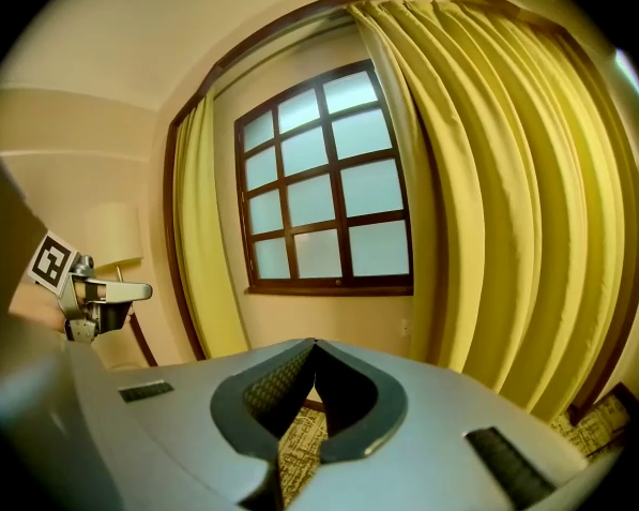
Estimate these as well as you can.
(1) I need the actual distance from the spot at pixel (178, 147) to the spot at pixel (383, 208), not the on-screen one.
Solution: I'd say 129.7 centimetres.
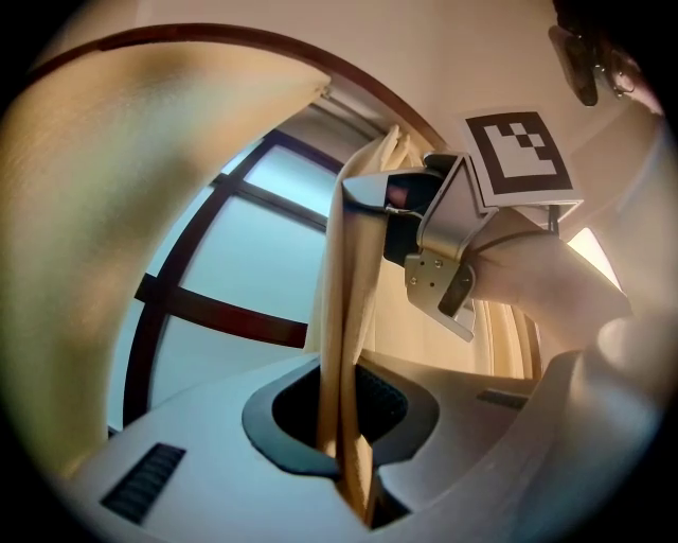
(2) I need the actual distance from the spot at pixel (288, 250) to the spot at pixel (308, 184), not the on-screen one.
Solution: I'd say 21.9 centimetres.
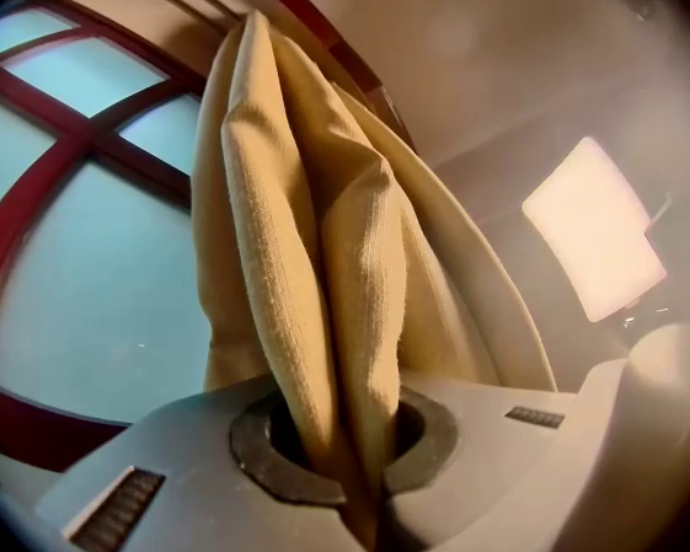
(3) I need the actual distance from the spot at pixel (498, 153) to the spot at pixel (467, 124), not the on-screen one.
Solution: I'd say 32.2 centimetres.
